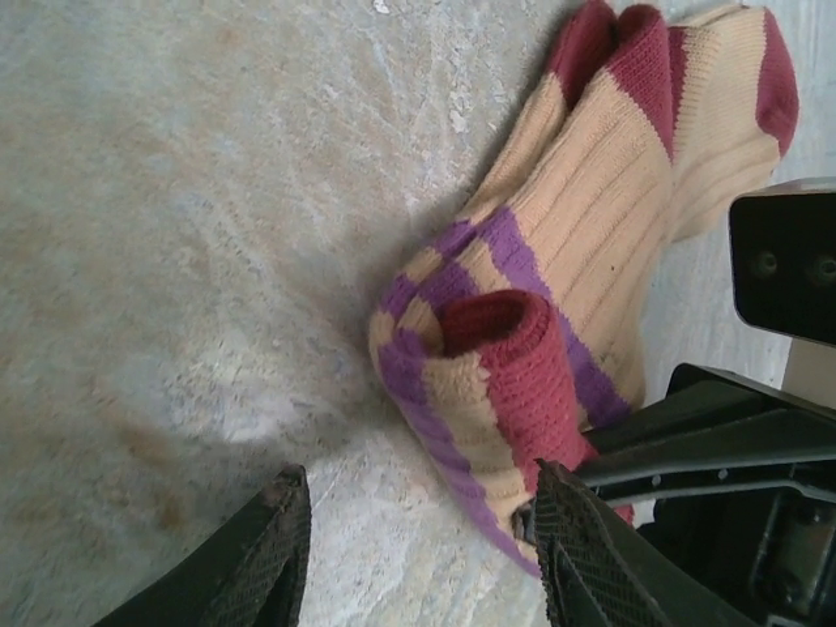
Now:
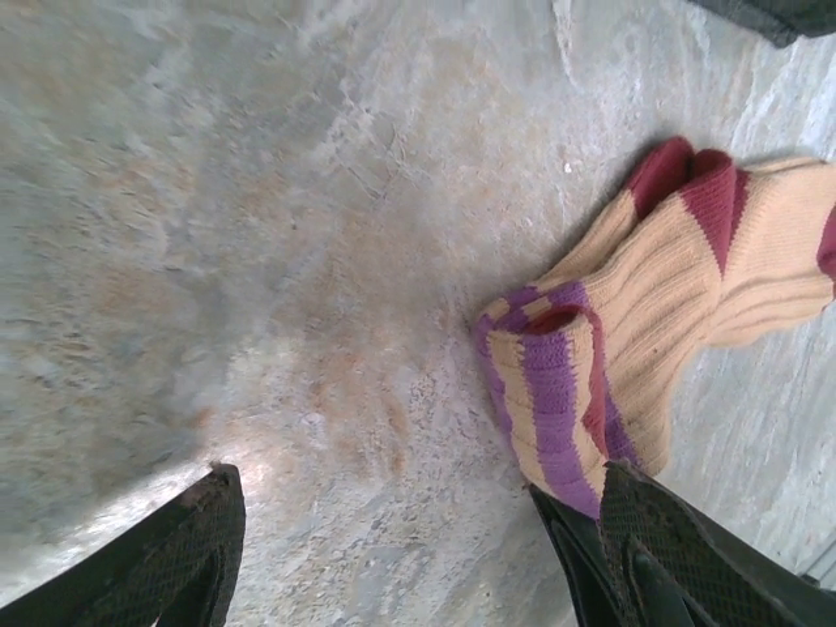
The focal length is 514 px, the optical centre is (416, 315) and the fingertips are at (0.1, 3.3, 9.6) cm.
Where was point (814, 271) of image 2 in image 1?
[757, 132]
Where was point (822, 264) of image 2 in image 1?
[762, 124]
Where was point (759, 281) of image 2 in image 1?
[708, 157]
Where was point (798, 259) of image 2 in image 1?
[740, 122]
